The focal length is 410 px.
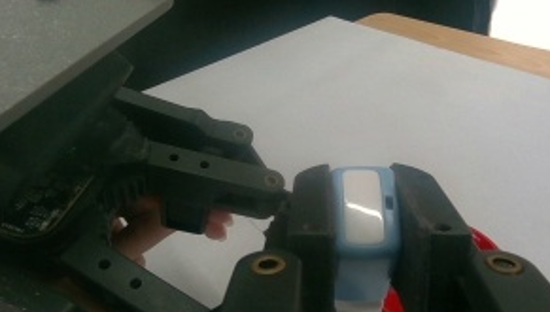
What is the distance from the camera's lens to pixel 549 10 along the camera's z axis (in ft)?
4.698

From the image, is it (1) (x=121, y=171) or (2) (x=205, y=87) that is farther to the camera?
(2) (x=205, y=87)

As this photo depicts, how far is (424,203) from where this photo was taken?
81mm

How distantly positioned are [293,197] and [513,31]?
6.044 feet

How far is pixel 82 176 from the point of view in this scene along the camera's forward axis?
5.13 inches

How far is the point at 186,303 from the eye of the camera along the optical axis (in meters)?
0.113

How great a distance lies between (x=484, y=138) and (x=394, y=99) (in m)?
0.101

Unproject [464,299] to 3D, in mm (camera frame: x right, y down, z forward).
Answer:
(34, 26, 69)

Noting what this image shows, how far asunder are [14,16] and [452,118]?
316 millimetres

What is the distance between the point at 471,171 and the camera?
11.03 inches

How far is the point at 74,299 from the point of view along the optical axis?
11.5 centimetres

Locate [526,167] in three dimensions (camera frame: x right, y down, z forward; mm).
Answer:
(177, 8, 270)

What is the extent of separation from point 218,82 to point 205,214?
1.125ft

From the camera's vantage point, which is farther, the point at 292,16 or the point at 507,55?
the point at 292,16

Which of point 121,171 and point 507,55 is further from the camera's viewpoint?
point 507,55

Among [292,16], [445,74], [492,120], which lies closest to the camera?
[492,120]

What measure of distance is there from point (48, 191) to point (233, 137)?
0.060m

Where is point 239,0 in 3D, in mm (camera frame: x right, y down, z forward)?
(-100, -453, 1248)

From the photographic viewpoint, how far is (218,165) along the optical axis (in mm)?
145

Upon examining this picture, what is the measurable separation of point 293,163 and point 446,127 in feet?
0.428

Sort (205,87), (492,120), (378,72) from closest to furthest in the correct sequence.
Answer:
(492,120)
(378,72)
(205,87)

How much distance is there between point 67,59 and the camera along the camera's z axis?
3.81 inches

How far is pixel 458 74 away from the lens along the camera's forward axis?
1.297 feet
